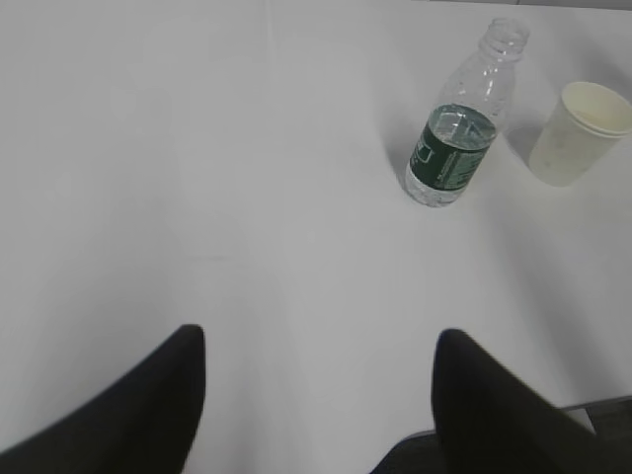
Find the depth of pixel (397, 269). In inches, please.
16.0
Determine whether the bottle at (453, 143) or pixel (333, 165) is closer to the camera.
bottle at (453, 143)
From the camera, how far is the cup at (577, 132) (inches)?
17.6
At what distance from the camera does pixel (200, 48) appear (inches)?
21.7
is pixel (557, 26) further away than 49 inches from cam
No
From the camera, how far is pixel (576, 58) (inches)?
26.8
